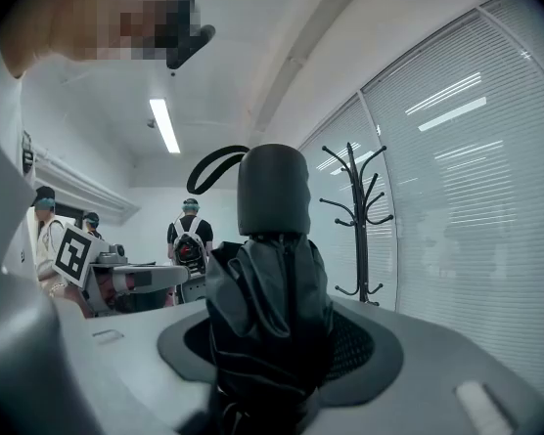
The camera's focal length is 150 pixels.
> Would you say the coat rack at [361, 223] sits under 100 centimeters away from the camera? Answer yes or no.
yes
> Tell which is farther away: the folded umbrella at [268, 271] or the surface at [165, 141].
The surface at [165, 141] sits farther back.
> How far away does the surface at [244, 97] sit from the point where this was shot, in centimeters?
About 244.8 centimeters from the camera.
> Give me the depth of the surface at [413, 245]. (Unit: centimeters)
Its depth is about 70.6 centimeters.
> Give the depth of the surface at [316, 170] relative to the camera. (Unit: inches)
Depth: 67.8 inches.
